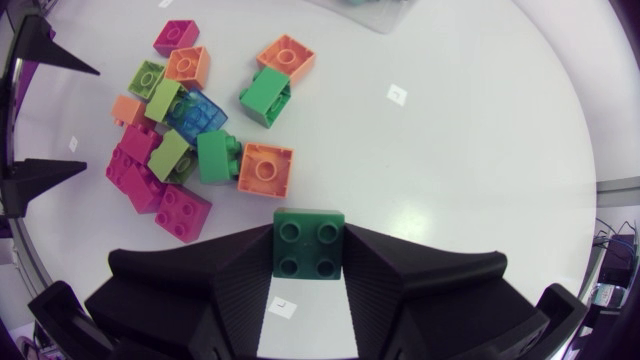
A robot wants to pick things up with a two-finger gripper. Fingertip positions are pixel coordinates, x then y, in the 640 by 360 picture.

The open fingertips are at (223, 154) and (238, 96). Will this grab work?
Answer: No

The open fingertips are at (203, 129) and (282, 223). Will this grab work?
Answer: Yes

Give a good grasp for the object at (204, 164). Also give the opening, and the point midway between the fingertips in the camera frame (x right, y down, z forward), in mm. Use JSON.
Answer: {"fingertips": [[238, 198], [257, 136]], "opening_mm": 45, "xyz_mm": [-43, -1, 152]}

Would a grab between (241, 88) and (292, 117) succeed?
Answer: Yes

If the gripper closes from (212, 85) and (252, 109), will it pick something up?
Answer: No

